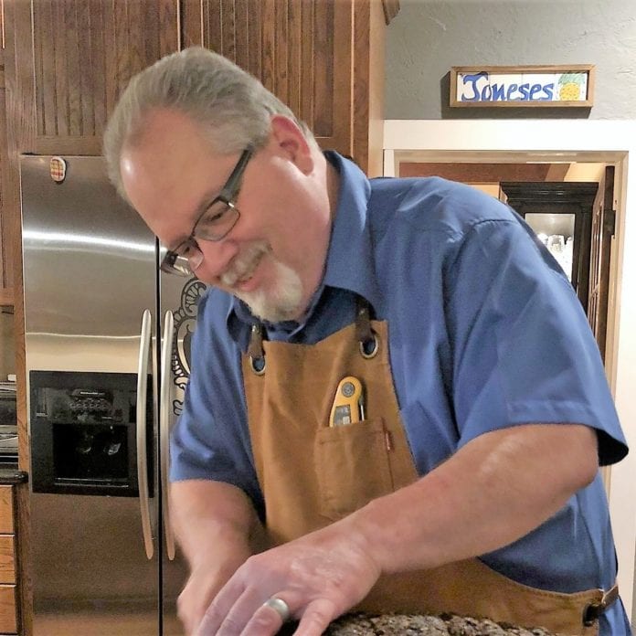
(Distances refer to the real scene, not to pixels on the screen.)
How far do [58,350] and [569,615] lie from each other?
53.0 inches

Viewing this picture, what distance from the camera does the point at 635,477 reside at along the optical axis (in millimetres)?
2039

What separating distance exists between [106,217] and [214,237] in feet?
3.31

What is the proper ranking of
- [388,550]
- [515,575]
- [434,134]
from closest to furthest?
[388,550] < [515,575] < [434,134]

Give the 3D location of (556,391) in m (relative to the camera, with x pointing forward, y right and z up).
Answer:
(0.59, 0.20, -0.06)

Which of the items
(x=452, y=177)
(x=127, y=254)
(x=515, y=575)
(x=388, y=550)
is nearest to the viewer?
(x=388, y=550)

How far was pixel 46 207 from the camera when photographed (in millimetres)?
1651

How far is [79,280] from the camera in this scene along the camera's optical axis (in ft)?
5.45

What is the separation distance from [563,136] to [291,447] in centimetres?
161

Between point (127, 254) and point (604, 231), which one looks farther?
point (604, 231)

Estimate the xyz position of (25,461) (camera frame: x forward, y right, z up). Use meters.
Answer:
(1.74, -0.75, -0.36)

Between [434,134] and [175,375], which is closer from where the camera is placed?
[175,375]

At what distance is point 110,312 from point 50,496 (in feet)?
1.63

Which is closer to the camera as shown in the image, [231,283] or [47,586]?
[231,283]

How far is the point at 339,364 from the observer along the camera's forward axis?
2.54 ft

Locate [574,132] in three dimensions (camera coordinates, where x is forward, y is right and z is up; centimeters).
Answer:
(203, 76, 55)

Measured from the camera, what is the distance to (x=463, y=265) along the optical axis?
686 millimetres

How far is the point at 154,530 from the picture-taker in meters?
1.67

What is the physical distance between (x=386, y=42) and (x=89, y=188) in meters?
1.01

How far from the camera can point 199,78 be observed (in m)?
0.69

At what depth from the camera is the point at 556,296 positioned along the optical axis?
0.63 metres

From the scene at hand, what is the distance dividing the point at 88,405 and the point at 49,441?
147 mm

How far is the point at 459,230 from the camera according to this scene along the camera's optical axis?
0.70 meters
